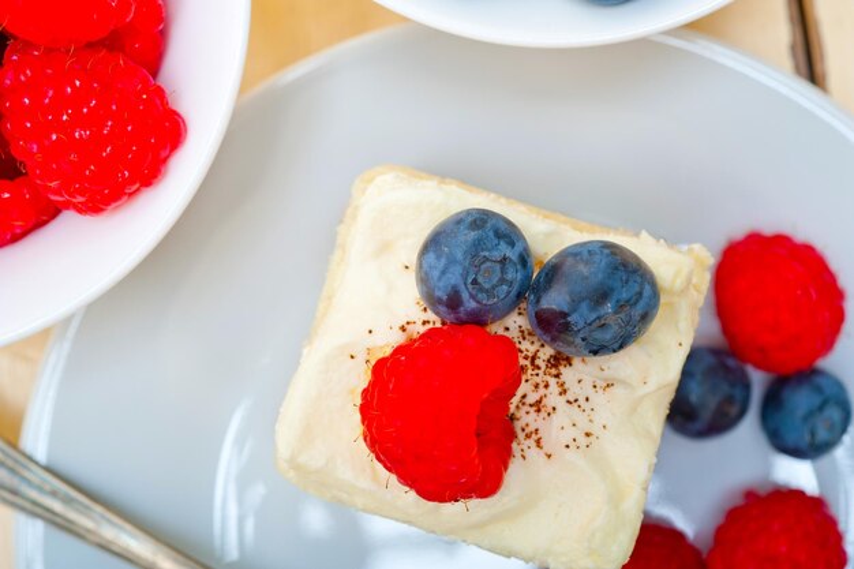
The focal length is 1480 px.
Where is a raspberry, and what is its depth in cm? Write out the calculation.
Position in the image: (444, 412)
Opposite edges: (427, 500), (460, 326)
Apparent span = sqrt((460 - 427)^2 + (500 - 326)^2) = 177 px
Real span ≈ 2.1 cm
Depth = focal length * real span / apparent span = 1480 * 2.1 / 177 = 17.6 cm
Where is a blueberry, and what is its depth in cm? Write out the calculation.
Position in the image: (592, 299)
Opposite edges: (528, 315), (655, 284)
Apparent span = sqrt((655 - 528)^2 + (315 - 284)^2) = 131 px
Real span ≈ 1.6 cm
Depth = focal length * real span / apparent span = 1480 * 1.6 / 131 = 18.1 cm
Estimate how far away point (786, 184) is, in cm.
21.4
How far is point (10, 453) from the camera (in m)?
0.210
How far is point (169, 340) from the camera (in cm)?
21.7
